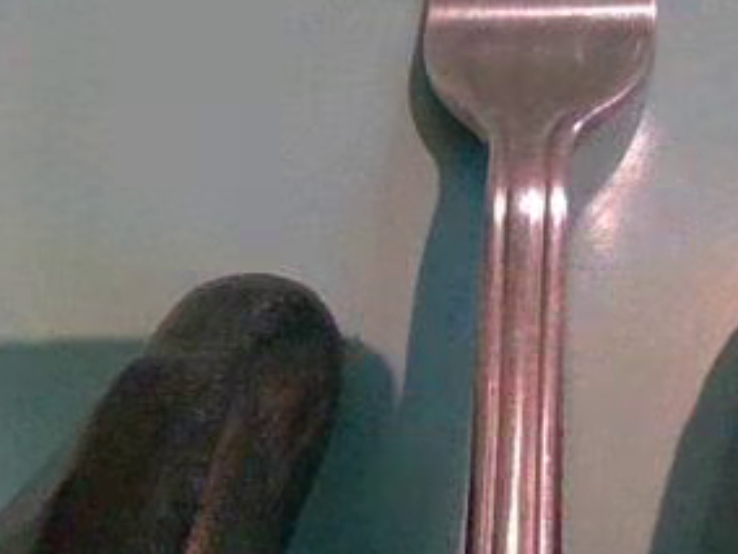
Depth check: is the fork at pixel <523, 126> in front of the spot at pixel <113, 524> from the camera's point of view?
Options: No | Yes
No
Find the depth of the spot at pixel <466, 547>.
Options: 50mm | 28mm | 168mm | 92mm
92mm
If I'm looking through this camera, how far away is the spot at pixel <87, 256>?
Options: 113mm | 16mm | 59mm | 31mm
113mm
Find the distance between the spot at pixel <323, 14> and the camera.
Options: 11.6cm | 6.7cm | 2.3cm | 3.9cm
11.6cm
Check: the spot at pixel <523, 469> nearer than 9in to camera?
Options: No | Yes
Yes
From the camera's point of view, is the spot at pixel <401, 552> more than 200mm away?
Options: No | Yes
No
